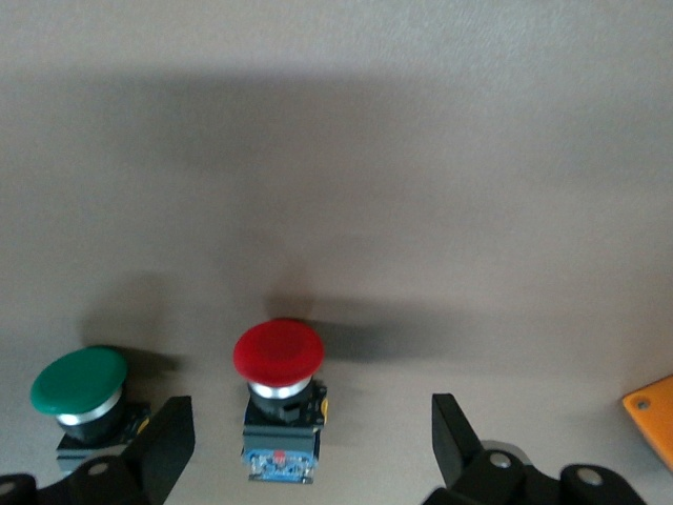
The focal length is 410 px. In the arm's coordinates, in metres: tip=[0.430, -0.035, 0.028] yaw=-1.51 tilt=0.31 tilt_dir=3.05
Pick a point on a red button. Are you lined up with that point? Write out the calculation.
Red button: pixel (279, 352)
Spot straight below the gripper: (315, 377)
Offset right in the image ≈ -0.015 m
Offset up in the image ≈ 0.011 m
Image right, in the arm's axes = (cos(yaw), sin(yaw)) = (cos(-1.51), sin(-1.51)) = (0.061, -0.998)
Image up, in the arm's axes = (-sin(yaw), cos(yaw)) = (0.998, 0.061)
Move = offset right · image right + offset up · image up = -0.015 · (0.061, -0.998) + 0.011 · (0.998, 0.061) = (0.010, 0.016) m
Goal = tip + move = (0.430, -0.035) + (0.010, 0.016) = (0.440, -0.019) m
Distance to move = √(0.010² + 0.016²) = 0.019 m
Lined up (within 0.02 m)? 0.019 < 0.02, so yes
